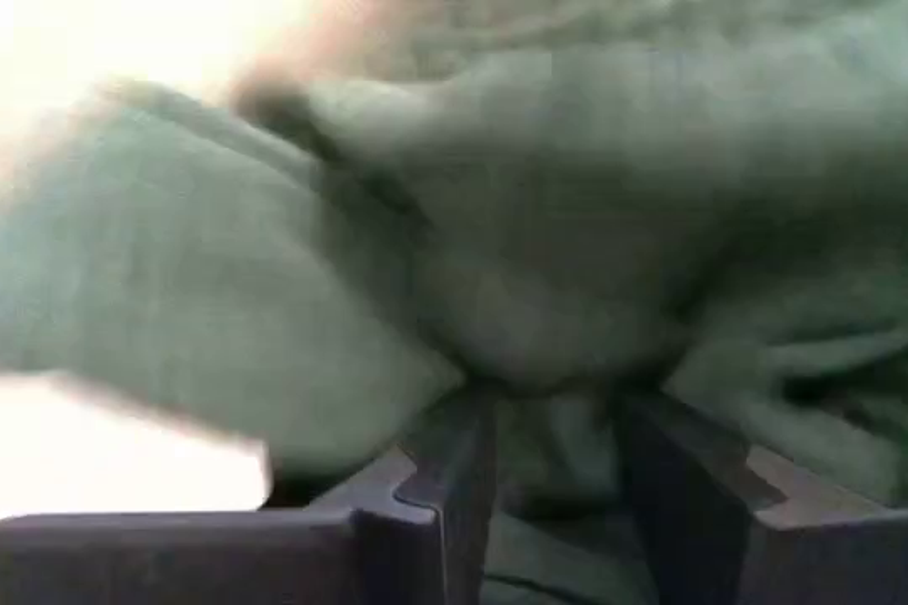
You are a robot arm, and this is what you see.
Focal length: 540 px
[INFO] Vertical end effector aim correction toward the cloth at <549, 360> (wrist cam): Up
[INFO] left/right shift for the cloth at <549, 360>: Left by 0.2 centimetres
